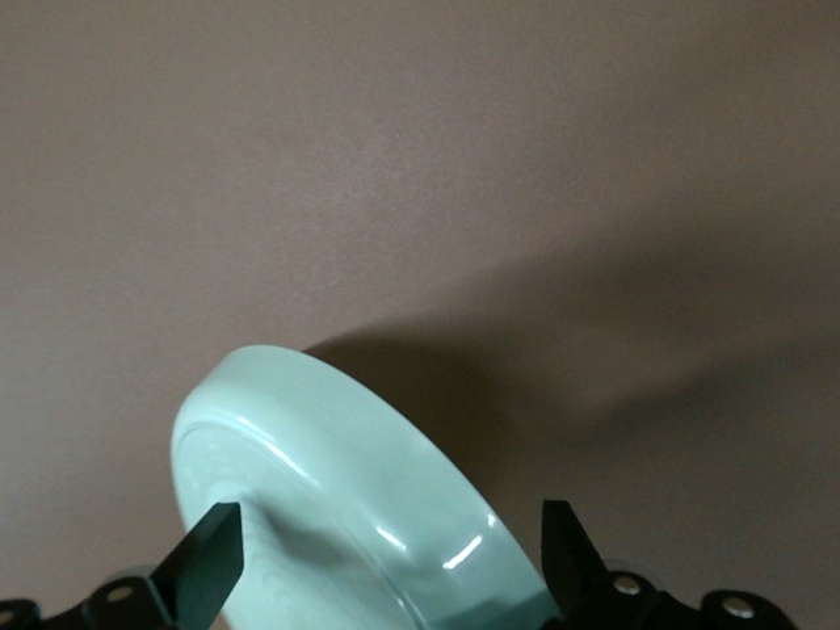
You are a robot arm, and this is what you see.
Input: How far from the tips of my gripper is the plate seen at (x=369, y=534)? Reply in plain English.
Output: From the fingertips, the distance to the plate seen at (x=369, y=534) comes to 1.8 in.
